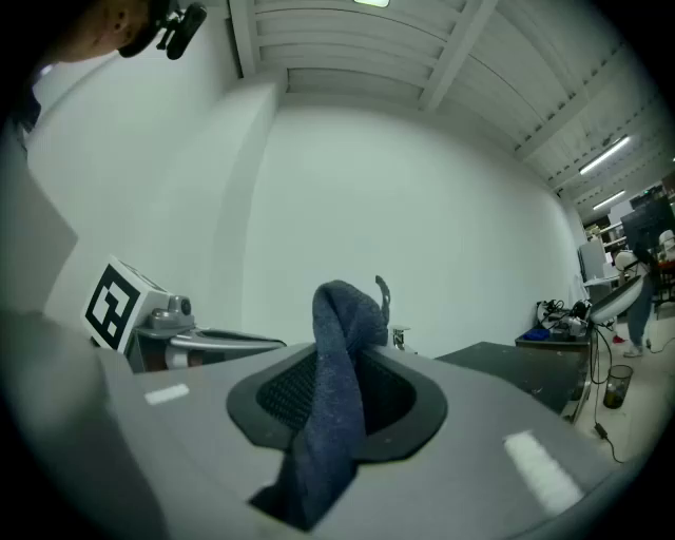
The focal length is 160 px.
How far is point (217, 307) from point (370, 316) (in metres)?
0.463

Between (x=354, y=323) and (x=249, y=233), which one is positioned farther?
(x=249, y=233)

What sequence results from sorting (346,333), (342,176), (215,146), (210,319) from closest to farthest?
(346,333), (210,319), (215,146), (342,176)

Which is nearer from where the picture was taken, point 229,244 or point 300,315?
point 229,244

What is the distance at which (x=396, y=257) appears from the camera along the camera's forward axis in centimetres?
64.9

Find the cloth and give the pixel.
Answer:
(339, 390)

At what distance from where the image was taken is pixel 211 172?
41.1 cm

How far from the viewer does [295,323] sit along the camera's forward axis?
1.772 feet

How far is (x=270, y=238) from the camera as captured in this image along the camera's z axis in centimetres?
59.8

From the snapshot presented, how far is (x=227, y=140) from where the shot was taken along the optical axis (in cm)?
45.5

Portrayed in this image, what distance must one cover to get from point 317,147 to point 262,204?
0.454 m

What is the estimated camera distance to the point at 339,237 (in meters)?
0.637

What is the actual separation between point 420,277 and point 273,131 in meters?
1.139

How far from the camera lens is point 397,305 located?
0.602 m

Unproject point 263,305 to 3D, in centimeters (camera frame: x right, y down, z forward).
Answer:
(-27.6, 14.3, 53.7)

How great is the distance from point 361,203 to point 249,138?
1.883 feet

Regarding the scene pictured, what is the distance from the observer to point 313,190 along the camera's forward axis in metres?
0.675

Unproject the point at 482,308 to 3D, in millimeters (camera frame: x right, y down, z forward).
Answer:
(743, 221, 648)
